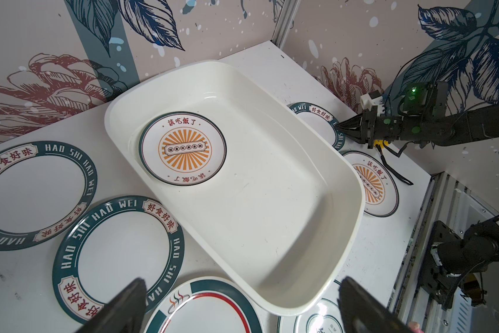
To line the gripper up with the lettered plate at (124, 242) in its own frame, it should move 194 millimetres left and 156 millimetres down.
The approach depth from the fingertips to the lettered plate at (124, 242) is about 183 millimetres.
